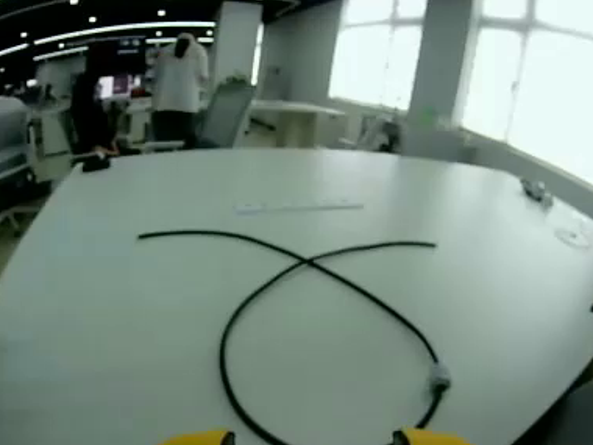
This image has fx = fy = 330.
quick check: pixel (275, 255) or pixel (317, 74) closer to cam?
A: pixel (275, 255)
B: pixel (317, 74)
A
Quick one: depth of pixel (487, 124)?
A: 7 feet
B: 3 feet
A
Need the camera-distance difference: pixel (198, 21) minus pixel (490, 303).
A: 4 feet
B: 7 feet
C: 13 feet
C
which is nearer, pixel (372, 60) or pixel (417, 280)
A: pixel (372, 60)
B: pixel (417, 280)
B
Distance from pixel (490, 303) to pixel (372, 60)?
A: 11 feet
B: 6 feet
A
